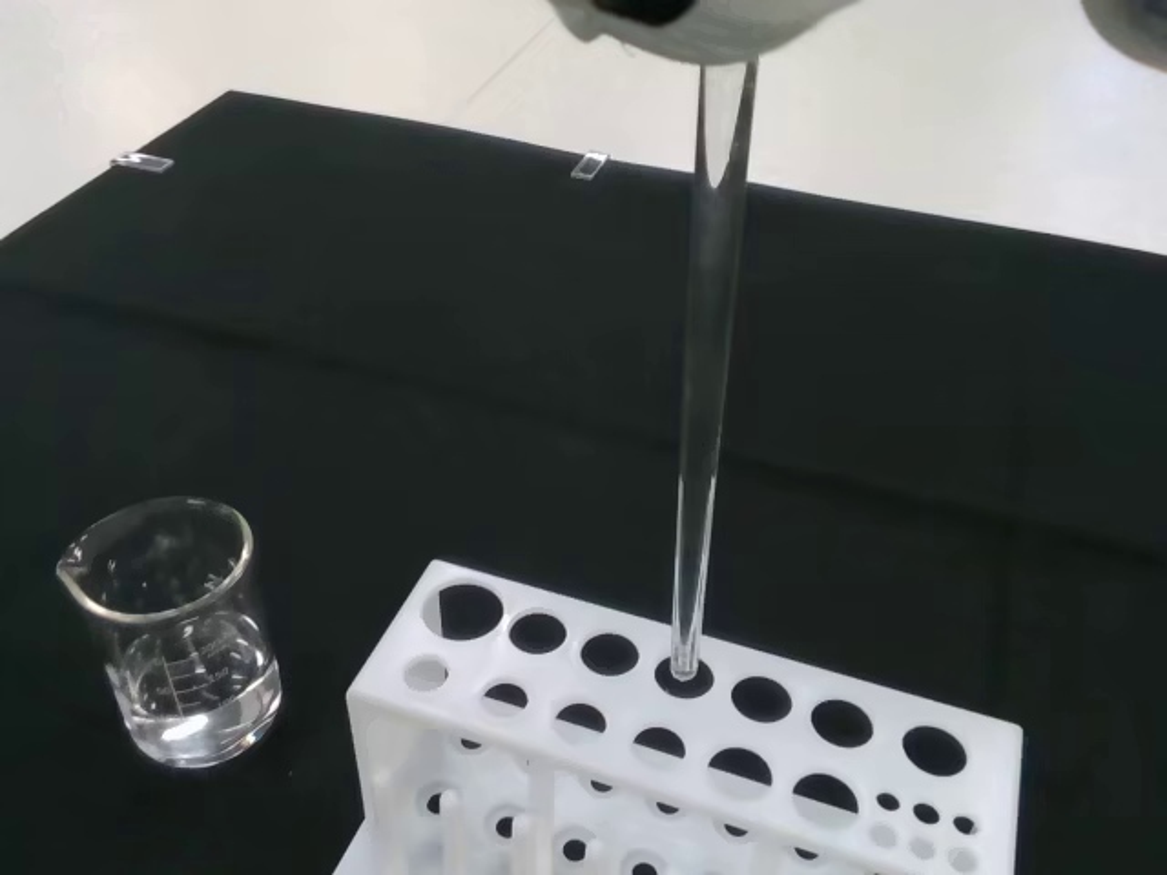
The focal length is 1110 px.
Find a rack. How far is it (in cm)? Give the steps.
Pixel: (569, 684)
Edges: (351, 718), (992, 718)
Size in the image = 992 - 351 = 641 px
Actual size ≈ 22.9 cm
Distance = focal length × actual size / size in the image = 1110 × 22.9 / 641 = 39.7 cm
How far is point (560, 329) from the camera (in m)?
0.74
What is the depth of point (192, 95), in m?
1.02
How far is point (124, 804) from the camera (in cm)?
45.9
